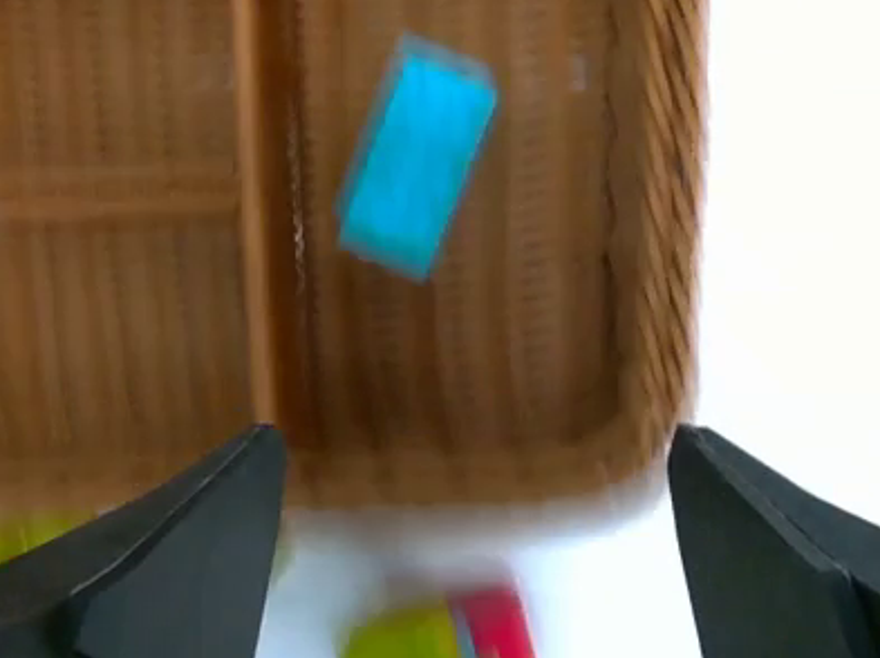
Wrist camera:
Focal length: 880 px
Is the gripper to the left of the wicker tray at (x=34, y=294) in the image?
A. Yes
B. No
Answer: B.
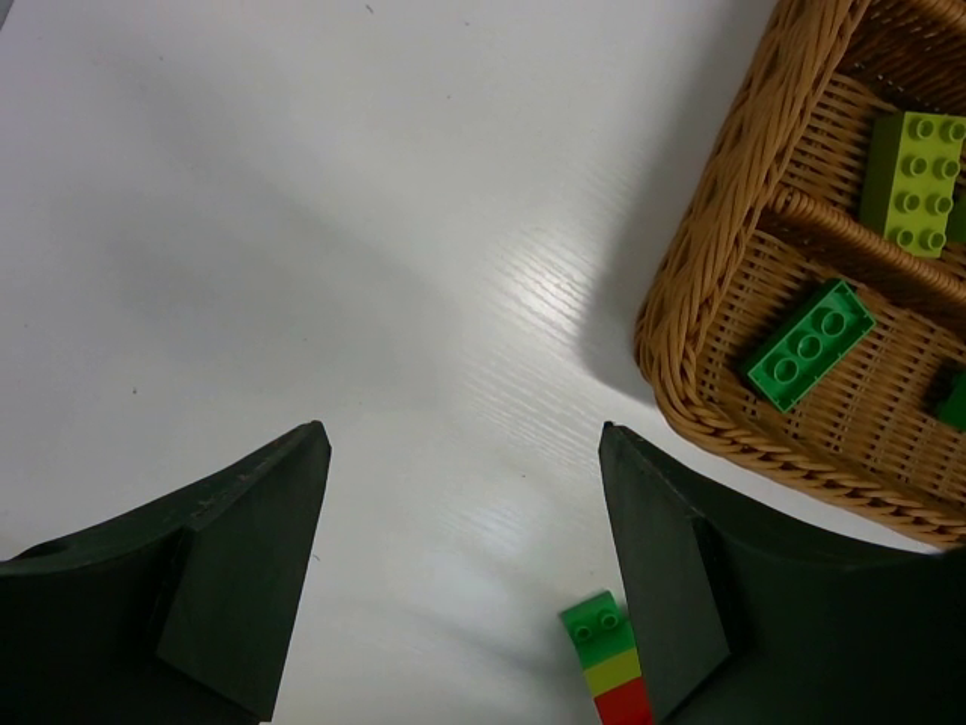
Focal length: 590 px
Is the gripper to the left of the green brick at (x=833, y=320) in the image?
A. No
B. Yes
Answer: B.
